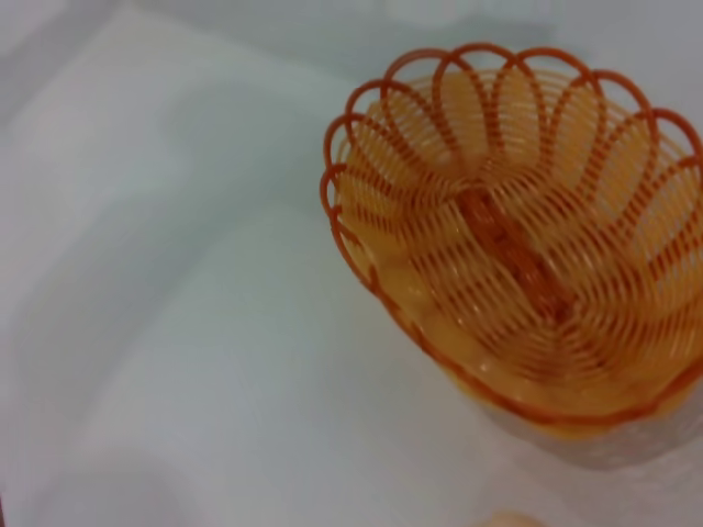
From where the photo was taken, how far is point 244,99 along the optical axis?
40.8 cm

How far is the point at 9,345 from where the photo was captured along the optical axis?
1.099ft

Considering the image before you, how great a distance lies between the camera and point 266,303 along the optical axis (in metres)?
0.32

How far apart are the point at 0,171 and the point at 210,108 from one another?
0.448ft

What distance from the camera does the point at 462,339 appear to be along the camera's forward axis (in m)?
0.26

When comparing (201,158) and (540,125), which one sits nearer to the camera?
(540,125)

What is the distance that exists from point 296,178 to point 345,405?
13.7cm

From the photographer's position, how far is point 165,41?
460 millimetres

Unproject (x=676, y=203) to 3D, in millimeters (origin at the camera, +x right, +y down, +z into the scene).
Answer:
(121, -24, 256)

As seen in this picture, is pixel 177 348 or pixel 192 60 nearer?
pixel 177 348

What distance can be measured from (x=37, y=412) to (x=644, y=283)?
26.9 cm

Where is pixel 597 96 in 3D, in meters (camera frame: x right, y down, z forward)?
(0.099, -0.071, 0.280)

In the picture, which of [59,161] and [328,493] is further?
[59,161]

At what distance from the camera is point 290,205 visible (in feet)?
1.15

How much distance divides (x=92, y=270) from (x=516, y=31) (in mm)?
273

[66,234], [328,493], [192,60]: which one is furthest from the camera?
[192,60]

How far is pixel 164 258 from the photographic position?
1.138 feet

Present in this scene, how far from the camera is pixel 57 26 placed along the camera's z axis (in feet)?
1.64

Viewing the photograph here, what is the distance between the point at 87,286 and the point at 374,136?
16.9 centimetres

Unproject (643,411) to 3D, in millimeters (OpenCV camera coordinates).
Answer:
(91, 46, 214)

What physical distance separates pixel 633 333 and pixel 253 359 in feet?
0.52

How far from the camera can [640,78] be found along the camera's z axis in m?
0.35

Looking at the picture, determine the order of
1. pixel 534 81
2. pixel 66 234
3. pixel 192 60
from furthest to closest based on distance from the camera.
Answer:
pixel 192 60, pixel 66 234, pixel 534 81
